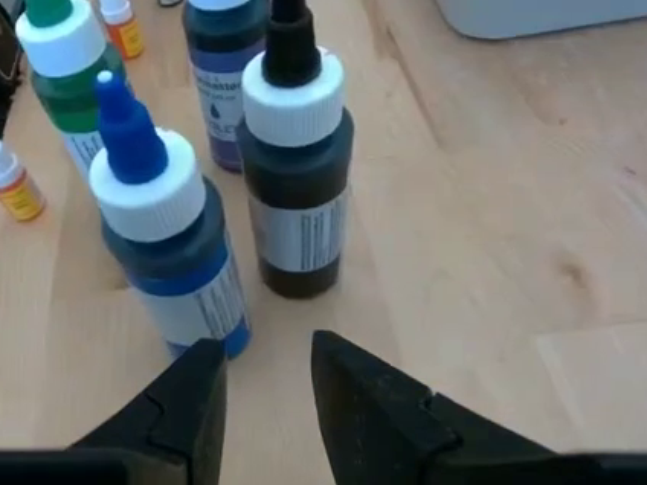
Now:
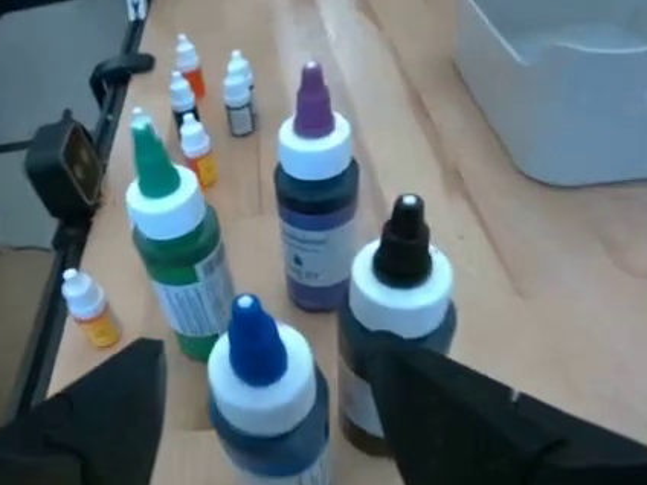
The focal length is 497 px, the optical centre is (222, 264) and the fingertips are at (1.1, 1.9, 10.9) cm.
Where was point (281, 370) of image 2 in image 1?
[161, 165]
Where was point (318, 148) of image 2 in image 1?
out of view
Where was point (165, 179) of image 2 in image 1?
[55, 5]
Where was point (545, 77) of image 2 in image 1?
out of view
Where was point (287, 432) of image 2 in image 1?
[177, 238]
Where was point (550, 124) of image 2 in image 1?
out of view
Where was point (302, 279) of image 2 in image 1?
[222, 135]
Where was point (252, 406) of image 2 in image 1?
[133, 205]
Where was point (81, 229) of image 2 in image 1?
[0, 108]
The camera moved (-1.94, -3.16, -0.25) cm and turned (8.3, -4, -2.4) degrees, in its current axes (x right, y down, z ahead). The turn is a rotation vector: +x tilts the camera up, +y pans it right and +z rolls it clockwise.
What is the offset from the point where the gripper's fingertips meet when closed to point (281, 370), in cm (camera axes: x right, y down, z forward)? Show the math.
In image 1: (161, 165)
Lens distortion: small
Without the rotation = (161, 165) rotated by (-8.3, 4, 2.4) degrees = (199, 237)
Parallax in y = 237 - 370 = -133 px
Pixels from centre = 237 - 264 = -27 px
Depth = (focal length * move down - pixels from centre * move ahead) / parallax = (497 * (-3.16) - (-27) * (-0.25)) / (-133) = (-1570.52 - 6.75) / (-133) = -1577.27 / (-133) = 11.9 cm
Right of the camera = (x - centre x) * depth / focal length = (281 - 222) * 11.9 / 497 = 1.4 cm
Down from the camera = (y - centre y) * depth / focal length = (370 - 264) * 11.9 / 497 = 2.5 cm
From the fingertips = (right, down, depth) - fingertips = (1.4, 2.5, 11.9) - (1.1, 1.9, 10.9) = (0.3, 0.6, 1.0) cm
Between the fingers? maybe
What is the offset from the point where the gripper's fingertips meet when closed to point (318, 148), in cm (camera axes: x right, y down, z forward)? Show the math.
In image 1: out of view, so can't triangulate
Depth by eye ~ 18.0 cm
Right of the camera = (x - centre x) * depth / focal length = (318 - 222) * 18.0 / 497 = 3.5 cm
Down from the camera = (y - centre y) * depth / focal length = (148 - 264) * 18.0 / 497 = -4.2 cm
From the fingertips = (right, down, depth) - fingertips = (3.5, -4.2, 18.0) - (1.1, 1.9, 10.9) = (2.4, -6.1, 7.1) cm
Between the fingers? no
